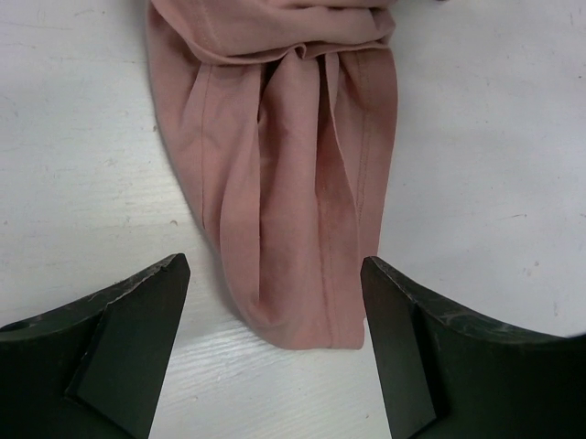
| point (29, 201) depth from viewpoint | 17.9 cm. |
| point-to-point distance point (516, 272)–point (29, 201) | 38.3 cm. |
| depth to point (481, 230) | 31.8 cm. |
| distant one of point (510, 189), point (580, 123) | Point (580, 123). |
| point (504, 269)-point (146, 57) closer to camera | Point (146, 57). |
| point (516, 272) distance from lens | 33.4 cm. |
